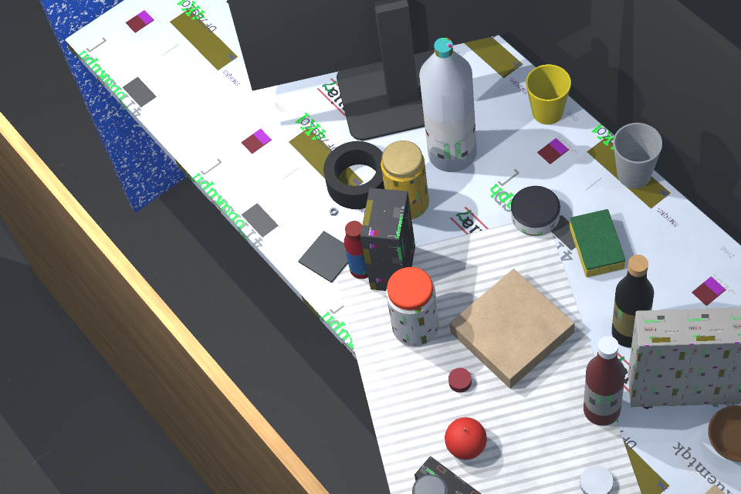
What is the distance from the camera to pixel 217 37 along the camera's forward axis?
9.400 ft

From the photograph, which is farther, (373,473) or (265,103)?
(373,473)

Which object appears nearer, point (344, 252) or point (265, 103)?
point (344, 252)

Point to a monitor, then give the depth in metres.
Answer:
(364,39), 2.595 metres

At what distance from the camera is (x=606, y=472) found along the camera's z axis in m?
2.338

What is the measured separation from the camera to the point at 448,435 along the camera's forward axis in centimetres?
235.4

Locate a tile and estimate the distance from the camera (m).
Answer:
(326,257), 2.591 m

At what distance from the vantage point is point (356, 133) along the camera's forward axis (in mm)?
2710

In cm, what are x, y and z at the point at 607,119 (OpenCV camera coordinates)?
(47.6, -25.6, 299.1)

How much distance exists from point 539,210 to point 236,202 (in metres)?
0.541

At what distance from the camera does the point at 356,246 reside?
2.479 m

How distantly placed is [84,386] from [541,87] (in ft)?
4.020

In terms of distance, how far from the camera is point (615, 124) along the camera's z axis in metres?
2.978

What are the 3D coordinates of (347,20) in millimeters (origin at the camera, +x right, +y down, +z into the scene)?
(-39, -386, 2542)

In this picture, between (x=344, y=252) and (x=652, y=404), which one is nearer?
(x=652, y=404)

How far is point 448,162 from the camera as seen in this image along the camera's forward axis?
2635mm

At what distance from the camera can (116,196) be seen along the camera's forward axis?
347.1cm

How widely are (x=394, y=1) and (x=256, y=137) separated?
0.399 meters

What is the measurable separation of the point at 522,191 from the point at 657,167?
18.58 inches
